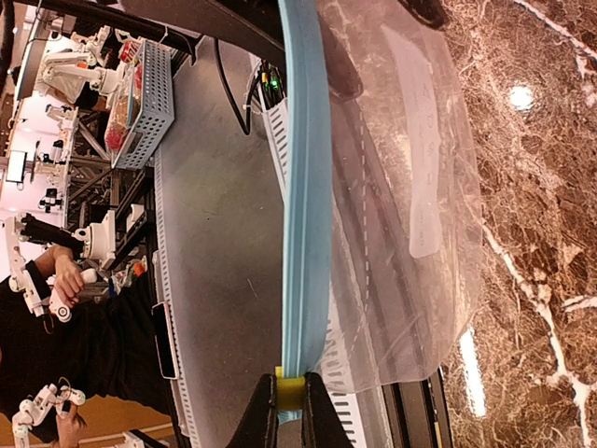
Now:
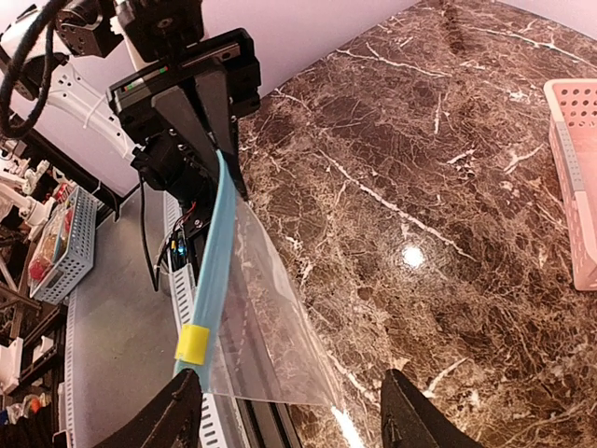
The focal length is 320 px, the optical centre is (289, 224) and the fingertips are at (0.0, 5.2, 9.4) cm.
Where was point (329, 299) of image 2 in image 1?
[483, 145]
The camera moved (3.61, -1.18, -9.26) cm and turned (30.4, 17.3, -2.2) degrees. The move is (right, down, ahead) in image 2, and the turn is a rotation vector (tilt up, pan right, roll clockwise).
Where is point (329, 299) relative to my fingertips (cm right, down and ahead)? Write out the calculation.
Same point in image 1: (483, 145)
Lens distortion: too large to triangulate
Depth ≈ 34.2 cm
Right of the camera ≈ 4.4 cm
Down from the camera ≈ 8.1 cm
Offset = (right, down, depth) − fingertips = (4.4, 8.1, 34.2) − (0.0, 5.2, 9.4) = (4.4, 2.9, 24.8) cm
Between the fingers? no
